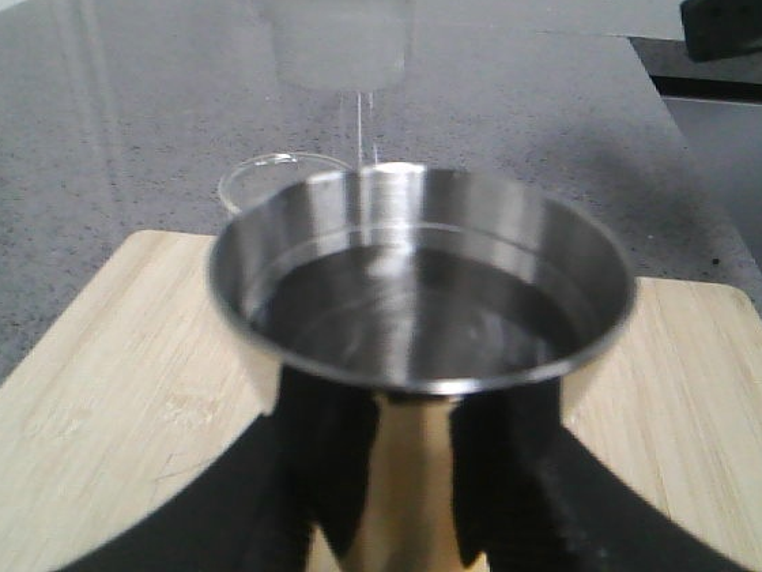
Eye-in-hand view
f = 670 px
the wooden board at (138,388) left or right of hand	left
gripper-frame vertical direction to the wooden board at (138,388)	down
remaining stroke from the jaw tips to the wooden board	10.1 centimetres
